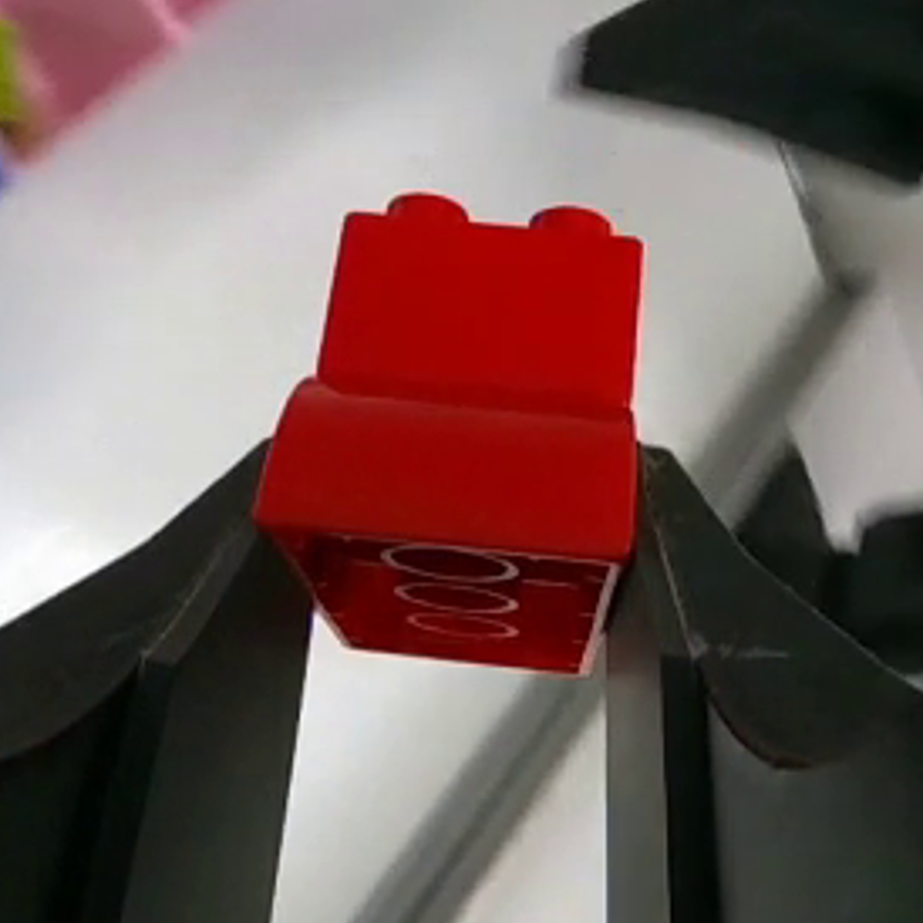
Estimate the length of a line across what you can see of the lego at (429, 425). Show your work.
True size ~ 3.1 cm
Edge pixels: (289, 408), (636, 450)
Size in pixels = sqrt((636 - 289)**2 + (450 - 408)**2) = 350 px
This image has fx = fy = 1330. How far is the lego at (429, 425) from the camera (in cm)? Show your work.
Depth = focal length * true size / size in pixels = 1330 * 3.1 / 350 = 11.8 cm
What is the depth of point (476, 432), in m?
0.12
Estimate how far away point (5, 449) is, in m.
0.42
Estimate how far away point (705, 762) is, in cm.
7.0
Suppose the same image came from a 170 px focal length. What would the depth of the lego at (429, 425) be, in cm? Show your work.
Depth = focal length * true size / size in pixels = 170 * 3.1 / 350 = 1.5 cm
